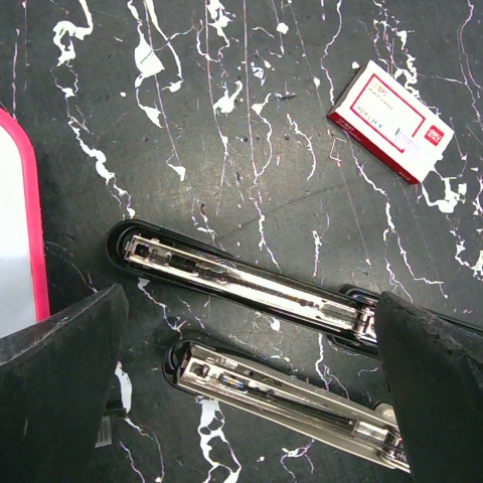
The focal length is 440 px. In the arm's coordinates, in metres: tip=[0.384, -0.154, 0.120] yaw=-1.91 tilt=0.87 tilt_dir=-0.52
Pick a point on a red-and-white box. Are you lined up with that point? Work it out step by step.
Red-and-white box: pixel (381, 115)
Spot straight below the gripper: (218, 276)
Offset right in the picture: about 0.097 m
Offset up in the picture: about 0.092 m
Picture right, in the arm's axes = (cos(yaw), sin(yaw)) = (cos(-1.91), sin(-1.91)) = (-0.333, -0.943)
Picture up, in the arm's axes = (-sin(yaw), cos(yaw)) = (0.943, -0.333)
Move = offset right * picture right + offset up * picture up = 0.097 * (-0.333, -0.943) + 0.092 * (0.943, -0.333) = (0.054, -0.122) m
Goal = tip + move = (0.384, -0.154) + (0.054, -0.122) = (0.438, -0.276) m
Distance to move = sqrt(0.054^2 + (-0.122)^2) = 0.133 m
Lined up (within 0.02 m)? 0.133 >= 0.02, so no
